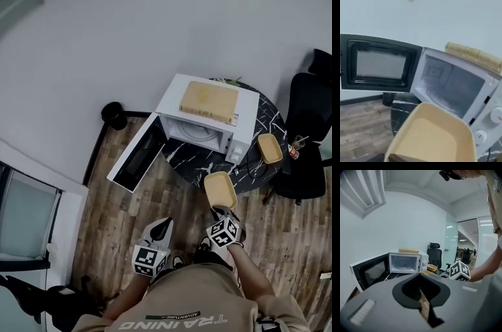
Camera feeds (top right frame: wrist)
What's farther from the viewpoint: the surface at [365, 129] or the white microwave at [459, 90]?
the surface at [365, 129]

distance camera the tan container at [437, 137]
Answer in mm.
173 mm

From where this photo was taken, how far away is the surface at [454, 111]? Answer in mm.
433 mm

Relative to the camera, is the surface at [383, 34] farther off than the surface at [461, 57]?
yes

The surface at [377, 86] and the surface at [349, 134]: which of them is farther from the lens?
the surface at [349, 134]

Tell me how far into the scene the surface at [361, 134] sits, measured from the camera. Answer in mm.
835 mm

